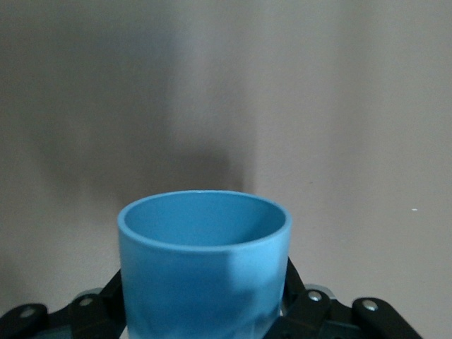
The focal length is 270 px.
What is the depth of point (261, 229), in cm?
15.3
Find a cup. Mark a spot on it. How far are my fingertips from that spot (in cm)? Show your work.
Where the fingertips would meet: pixel (209, 270), depth ≈ 16.4 cm
Cup: pixel (203, 253), depth ≈ 9.3 cm
Ahead = object depth - fingertip depth = 9.3 - 16.4 = -7.1 cm
Right of the fingertips ≈ 0.2 cm
Down from the fingertips ≈ -3.1 cm
Distance = sqrt(ahead^2 + right^2 + down^2) = sqrt((-7.1)^2 + 0.2^2 + (-3.1)^2) = 7.7 cm
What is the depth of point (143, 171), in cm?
19.2
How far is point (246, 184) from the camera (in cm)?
20.7
